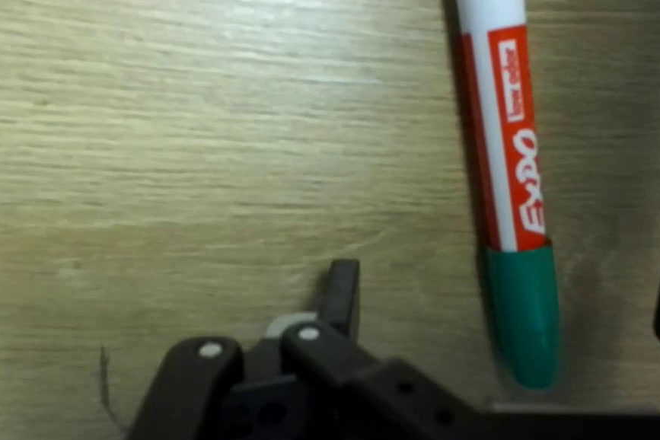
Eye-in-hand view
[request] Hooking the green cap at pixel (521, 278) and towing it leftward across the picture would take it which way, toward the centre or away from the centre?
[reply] Toward the centre
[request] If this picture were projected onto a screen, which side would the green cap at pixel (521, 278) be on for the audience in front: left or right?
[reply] Right
